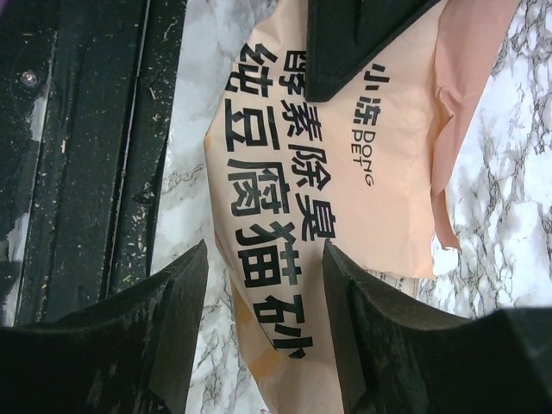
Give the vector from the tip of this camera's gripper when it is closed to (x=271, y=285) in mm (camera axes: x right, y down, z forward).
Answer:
(3, 15, 4)

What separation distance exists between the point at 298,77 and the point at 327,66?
0.016 meters

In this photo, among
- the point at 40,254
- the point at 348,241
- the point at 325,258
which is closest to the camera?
the point at 325,258

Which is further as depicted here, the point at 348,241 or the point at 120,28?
the point at 120,28

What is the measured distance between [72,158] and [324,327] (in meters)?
0.245

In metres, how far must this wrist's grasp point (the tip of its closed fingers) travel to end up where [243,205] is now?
0.024

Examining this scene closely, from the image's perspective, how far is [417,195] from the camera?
0.200 metres

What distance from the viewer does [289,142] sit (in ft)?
0.547

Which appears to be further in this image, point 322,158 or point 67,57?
point 67,57

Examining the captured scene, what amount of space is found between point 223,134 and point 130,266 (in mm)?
189

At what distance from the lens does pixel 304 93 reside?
0.176 metres

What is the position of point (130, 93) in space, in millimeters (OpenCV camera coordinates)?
(-126, -98, 286)

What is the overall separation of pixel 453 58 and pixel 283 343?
15.9 cm

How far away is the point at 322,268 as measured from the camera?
158 millimetres

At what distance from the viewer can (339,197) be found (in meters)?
0.175

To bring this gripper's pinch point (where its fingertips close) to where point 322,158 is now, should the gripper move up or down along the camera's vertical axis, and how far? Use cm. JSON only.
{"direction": "up", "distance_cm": 4.6}

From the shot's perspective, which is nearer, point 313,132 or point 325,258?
point 325,258

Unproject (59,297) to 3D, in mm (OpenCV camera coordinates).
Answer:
(-176, 71, 270)

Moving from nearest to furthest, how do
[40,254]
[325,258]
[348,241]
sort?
[325,258] → [348,241] → [40,254]

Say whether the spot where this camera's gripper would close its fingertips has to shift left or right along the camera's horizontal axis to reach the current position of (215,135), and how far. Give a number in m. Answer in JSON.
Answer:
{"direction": "left", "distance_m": 0.023}

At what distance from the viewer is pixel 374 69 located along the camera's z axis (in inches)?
6.82

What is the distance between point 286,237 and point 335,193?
1.49 inches

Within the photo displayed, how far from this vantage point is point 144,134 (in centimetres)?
28.7

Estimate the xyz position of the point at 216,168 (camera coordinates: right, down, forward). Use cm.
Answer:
(-2.8, -1.8, 15.6)

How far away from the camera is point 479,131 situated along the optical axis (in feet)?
1.064

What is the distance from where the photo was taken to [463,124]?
0.584 feet

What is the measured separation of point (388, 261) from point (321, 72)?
107mm
